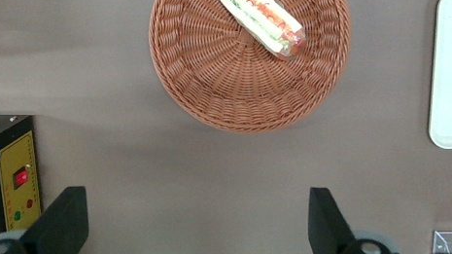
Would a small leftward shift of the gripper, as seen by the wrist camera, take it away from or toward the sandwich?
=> Away from
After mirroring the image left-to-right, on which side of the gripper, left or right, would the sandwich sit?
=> Left
